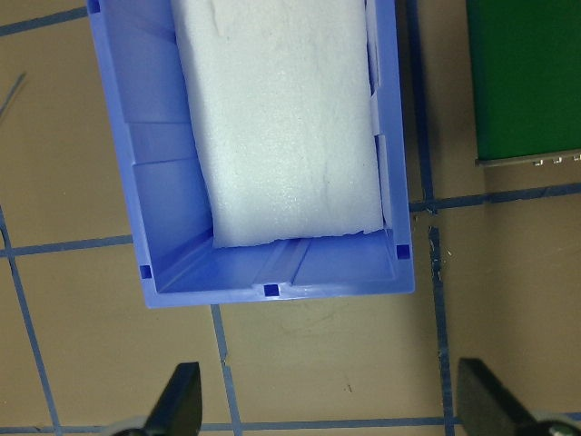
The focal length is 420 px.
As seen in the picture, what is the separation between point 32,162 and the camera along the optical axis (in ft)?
1.530

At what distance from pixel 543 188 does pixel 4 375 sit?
0.658 m

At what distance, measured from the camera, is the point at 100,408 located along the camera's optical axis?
520 millimetres

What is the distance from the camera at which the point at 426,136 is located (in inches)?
15.69

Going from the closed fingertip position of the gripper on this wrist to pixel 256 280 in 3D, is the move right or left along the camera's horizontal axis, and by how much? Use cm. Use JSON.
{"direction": "left", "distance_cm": 4.0}

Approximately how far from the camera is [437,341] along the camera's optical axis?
17.22 inches

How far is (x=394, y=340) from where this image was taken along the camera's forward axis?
444mm

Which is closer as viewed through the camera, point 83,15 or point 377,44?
point 377,44

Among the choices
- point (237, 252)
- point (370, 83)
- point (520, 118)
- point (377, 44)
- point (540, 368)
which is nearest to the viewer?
point (377, 44)

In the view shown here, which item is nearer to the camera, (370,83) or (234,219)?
(370,83)

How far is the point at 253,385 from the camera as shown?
481 millimetres

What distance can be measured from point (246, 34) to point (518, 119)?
0.238 meters

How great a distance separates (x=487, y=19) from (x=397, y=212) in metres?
0.163

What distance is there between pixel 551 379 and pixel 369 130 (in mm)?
315

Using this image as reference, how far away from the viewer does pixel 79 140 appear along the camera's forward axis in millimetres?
452

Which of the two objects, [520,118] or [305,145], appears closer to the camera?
[520,118]

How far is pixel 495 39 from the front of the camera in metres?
0.311

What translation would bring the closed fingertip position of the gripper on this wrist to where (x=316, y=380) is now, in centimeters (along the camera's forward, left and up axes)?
(30.7, -1.3, -12.1)

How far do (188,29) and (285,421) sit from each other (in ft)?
1.397

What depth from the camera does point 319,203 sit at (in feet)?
1.295

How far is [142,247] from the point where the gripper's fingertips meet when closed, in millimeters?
201

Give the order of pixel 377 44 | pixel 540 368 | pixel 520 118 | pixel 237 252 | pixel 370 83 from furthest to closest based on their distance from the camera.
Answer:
pixel 540 368 → pixel 237 252 → pixel 370 83 → pixel 520 118 → pixel 377 44

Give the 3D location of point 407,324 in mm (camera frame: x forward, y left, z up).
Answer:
(439, -119, -110)

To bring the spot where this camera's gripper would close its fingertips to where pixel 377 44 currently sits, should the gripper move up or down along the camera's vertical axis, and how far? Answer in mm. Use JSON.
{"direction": "up", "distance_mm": 167}

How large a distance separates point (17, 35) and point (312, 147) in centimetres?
33.7

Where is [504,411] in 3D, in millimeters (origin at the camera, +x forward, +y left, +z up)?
(112, -56, -51)

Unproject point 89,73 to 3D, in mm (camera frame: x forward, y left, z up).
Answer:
(435, 211, 152)
